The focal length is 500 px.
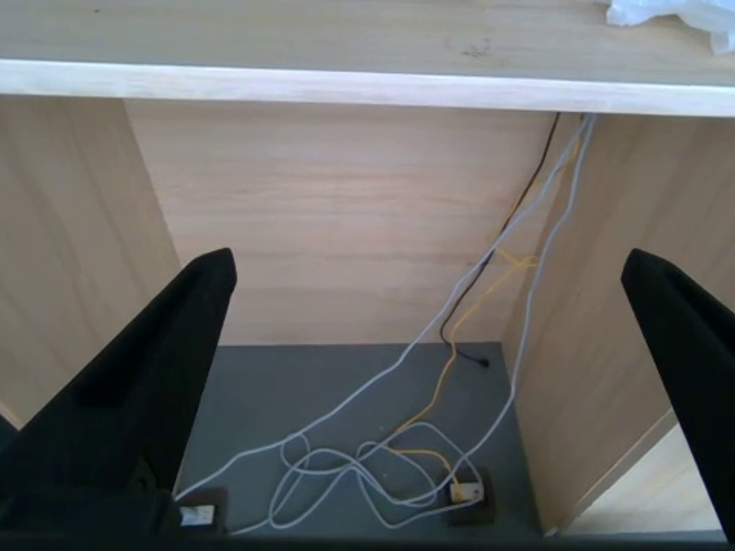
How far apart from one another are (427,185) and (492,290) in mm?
337

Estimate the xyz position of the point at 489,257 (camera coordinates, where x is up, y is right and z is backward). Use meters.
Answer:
(0.036, 0.265, -1.077)

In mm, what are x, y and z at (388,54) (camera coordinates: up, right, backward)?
(120, 13, -279)

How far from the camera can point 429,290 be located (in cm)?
115.7

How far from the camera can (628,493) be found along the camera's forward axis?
784mm

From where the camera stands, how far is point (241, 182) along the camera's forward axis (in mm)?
941

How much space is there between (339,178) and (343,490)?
2.140 ft

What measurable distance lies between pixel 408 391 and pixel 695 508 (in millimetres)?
616

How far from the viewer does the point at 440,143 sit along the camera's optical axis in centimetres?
88.1

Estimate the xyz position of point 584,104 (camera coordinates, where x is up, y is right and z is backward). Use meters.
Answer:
(0.092, 0.118, -0.268)

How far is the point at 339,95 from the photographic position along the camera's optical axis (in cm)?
26.4

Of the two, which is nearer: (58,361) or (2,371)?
(2,371)

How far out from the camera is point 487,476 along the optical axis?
1.09 metres

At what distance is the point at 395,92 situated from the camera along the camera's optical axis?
263 millimetres

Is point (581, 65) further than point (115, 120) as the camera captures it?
No

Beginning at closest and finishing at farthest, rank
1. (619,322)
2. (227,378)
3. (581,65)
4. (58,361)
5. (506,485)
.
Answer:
1. (581,65)
2. (58,361)
3. (619,322)
4. (506,485)
5. (227,378)

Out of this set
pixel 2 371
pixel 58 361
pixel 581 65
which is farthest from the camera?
pixel 58 361

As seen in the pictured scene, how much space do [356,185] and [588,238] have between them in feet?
1.38

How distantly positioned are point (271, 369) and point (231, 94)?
1.06 m

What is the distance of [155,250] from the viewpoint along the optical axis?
3.130ft

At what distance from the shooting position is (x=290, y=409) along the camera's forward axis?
1.20m

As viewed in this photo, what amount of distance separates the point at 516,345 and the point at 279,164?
0.68 meters
